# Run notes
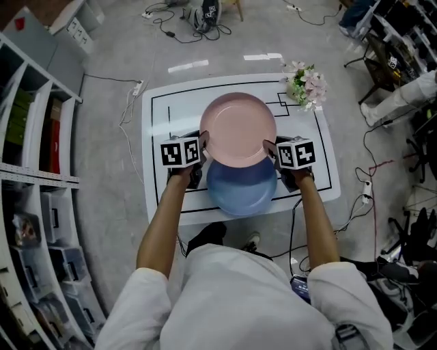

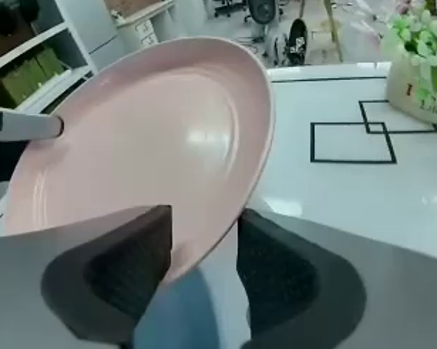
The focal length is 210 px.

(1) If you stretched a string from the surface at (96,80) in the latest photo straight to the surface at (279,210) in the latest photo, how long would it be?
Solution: 24.1 centimeters
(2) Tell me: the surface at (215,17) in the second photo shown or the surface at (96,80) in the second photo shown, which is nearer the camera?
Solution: the surface at (96,80) in the second photo shown
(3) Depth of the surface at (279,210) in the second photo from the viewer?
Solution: 22.5 centimeters
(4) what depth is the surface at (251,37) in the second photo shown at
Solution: 239.2 centimeters
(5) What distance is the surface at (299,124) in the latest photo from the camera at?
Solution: 28.1 centimeters
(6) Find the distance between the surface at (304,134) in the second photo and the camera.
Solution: 26.9 centimeters
